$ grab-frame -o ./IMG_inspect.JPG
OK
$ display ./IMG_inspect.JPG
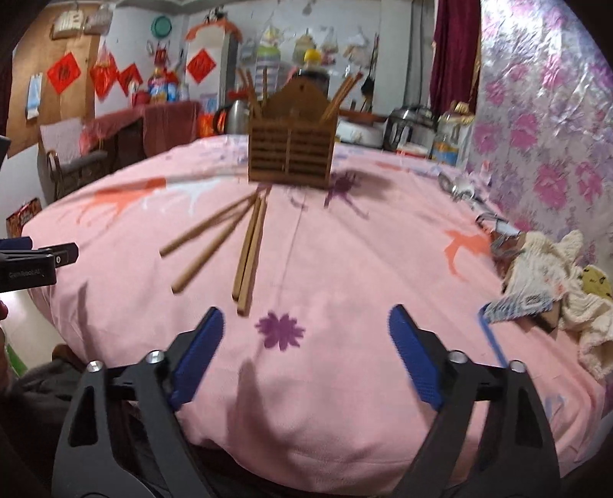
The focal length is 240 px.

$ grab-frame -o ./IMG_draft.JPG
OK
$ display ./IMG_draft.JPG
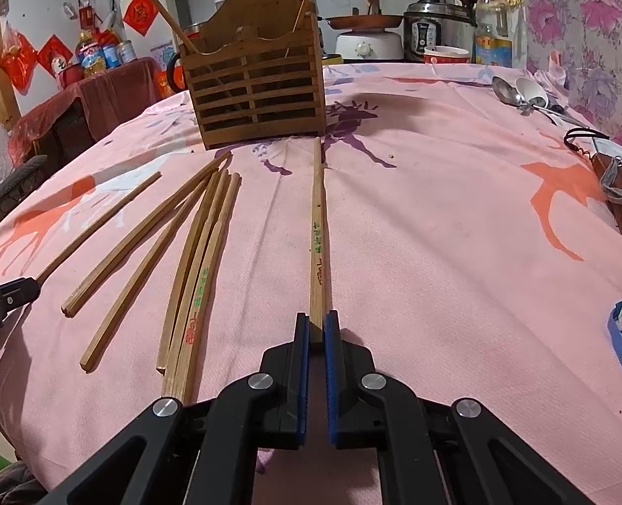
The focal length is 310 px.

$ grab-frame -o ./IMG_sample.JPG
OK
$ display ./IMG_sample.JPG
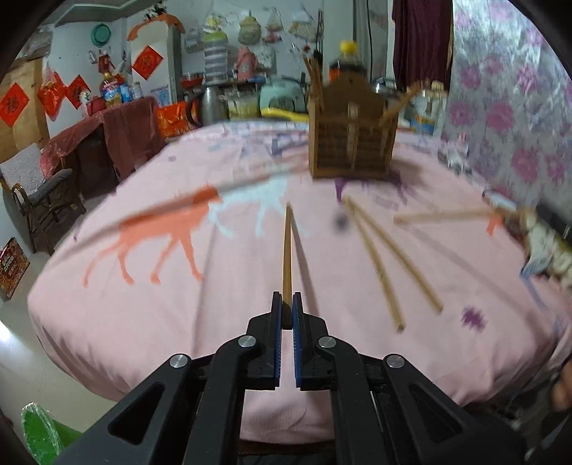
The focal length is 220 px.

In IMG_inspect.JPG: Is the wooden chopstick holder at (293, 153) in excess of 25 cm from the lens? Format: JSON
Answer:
{"result": true}
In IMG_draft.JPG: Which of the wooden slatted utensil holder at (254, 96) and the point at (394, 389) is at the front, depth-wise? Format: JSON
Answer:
{"result": "point at (394, 389)"}
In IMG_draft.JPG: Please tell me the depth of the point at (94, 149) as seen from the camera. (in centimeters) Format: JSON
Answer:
{"result_cm": 50.0}
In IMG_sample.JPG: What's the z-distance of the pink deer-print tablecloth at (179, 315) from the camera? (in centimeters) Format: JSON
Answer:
{"result_cm": 16.8}
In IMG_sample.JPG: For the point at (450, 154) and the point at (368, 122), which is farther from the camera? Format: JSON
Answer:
{"result": "point at (450, 154)"}
